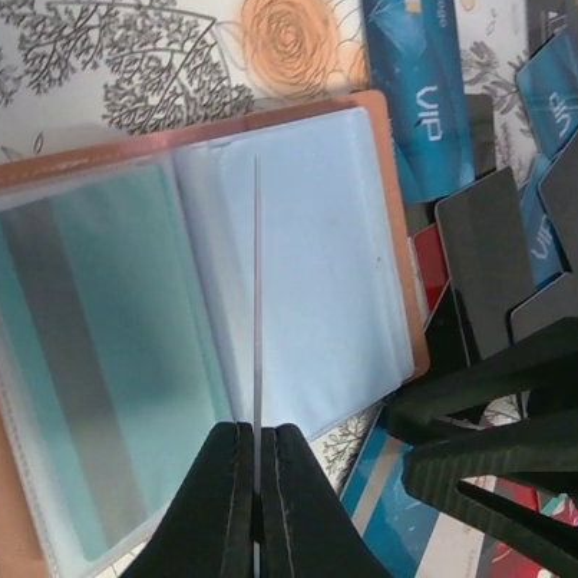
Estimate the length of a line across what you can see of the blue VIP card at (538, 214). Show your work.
Real span ~ 5.6 cm
Endpoints: (533, 163), (546, 284)
Apparent span = sqrt((546 - 533)**2 + (284 - 163)**2) = 122 px
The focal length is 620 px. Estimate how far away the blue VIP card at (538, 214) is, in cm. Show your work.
Distance from the camera = focal length * real span / apparent span = 620 * 5.6 / 122 = 28.5 cm
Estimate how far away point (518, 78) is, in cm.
27.2
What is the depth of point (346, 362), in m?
0.20
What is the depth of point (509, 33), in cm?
27.0
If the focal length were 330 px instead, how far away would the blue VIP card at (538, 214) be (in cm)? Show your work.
Distance from the camera = focal length * real span / apparent span = 330 * 5.6 / 122 = 15.1 cm
